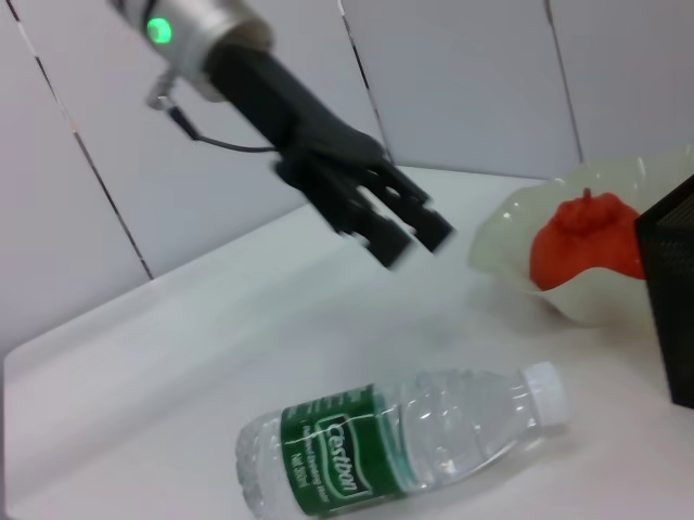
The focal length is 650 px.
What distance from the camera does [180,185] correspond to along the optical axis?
35.40 inches

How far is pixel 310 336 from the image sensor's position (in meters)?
0.579

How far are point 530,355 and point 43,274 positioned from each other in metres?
0.656

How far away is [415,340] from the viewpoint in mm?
511

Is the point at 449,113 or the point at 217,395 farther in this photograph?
the point at 449,113

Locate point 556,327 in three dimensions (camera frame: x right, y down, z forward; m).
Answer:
(0.142, 0.046, 0.462)

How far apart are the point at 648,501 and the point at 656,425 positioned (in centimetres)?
5.3

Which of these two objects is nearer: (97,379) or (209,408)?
(209,408)

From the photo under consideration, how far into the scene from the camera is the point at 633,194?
20.89 inches

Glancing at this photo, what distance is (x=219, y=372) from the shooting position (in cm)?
57.7

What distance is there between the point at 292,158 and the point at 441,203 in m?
0.413

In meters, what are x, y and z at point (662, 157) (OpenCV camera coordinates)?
(0.245, -0.083, 0.528)

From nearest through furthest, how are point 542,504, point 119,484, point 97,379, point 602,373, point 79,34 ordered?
point 542,504
point 602,373
point 119,484
point 97,379
point 79,34

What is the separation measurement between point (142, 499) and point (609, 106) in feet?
1.654

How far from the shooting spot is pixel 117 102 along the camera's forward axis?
84.0 cm

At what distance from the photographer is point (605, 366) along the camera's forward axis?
1.328ft

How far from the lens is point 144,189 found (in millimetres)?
879

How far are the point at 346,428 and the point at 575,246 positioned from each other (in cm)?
20.2

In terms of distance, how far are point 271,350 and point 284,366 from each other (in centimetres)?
4.0

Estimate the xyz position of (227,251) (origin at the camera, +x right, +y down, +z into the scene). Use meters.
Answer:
(-0.175, -0.013, 0.902)

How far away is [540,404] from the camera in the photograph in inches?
13.74

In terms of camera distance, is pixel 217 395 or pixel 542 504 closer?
pixel 542 504

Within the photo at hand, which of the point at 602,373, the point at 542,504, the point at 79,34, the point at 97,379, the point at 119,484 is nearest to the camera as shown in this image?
the point at 542,504
